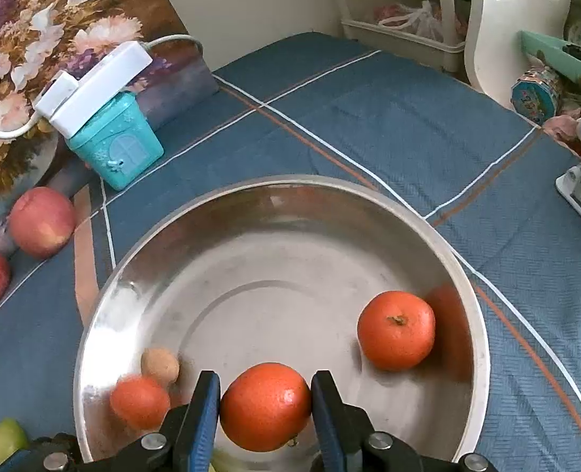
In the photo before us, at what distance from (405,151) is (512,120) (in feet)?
0.433

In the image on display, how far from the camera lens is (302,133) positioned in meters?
0.290

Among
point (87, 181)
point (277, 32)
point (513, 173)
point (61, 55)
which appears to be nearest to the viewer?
point (513, 173)

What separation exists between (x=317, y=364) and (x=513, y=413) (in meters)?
0.115

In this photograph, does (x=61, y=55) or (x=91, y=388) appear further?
(x=61, y=55)

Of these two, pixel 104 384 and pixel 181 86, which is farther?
pixel 181 86

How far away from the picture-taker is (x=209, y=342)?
0.191 meters

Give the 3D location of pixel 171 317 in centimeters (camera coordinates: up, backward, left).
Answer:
(-5.4, -20.7, 8.1)

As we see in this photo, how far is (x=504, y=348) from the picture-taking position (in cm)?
14.4

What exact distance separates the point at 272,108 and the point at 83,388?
12.07 inches

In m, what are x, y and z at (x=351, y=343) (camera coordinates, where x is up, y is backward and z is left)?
(-0.058, -0.171, -0.034)

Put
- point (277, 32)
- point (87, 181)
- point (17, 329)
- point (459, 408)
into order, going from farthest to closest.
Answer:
point (277, 32), point (87, 181), point (17, 329), point (459, 408)

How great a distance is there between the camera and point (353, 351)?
167mm

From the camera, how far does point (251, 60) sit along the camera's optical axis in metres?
0.437

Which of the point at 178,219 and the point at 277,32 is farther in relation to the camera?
the point at 277,32

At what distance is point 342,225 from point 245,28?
15.97 inches

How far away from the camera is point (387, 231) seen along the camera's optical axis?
0.588 feet

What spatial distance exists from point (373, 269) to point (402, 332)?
57 millimetres

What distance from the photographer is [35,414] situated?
18.1 centimetres

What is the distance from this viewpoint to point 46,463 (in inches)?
1.91

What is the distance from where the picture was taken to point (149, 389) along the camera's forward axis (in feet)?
0.477

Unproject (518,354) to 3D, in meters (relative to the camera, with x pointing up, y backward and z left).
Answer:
(-0.057, -0.140, -0.128)

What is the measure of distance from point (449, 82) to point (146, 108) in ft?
1.151
